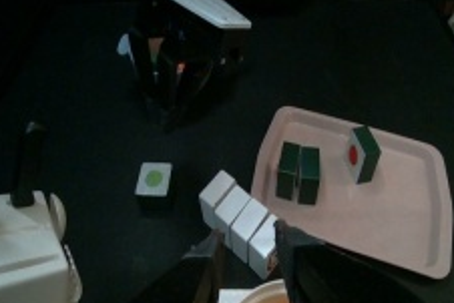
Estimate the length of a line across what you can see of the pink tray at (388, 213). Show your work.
Real span ~ 24.4 cm
Edges: (260, 153), (452, 218)
Apparent span = sqrt((452 - 260)**2 + (218 - 153)**2) = 203 px
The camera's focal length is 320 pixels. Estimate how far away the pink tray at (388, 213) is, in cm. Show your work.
Depth = focal length * real span / apparent span = 320 * 24.4 / 203 = 38.5 cm
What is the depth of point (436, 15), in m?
0.604
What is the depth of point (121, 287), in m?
0.356
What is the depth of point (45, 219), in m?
0.240
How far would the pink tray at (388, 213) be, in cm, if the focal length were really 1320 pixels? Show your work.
Depth = focal length * real span / apparent span = 1320 * 24.4 / 203 = 158.7 cm
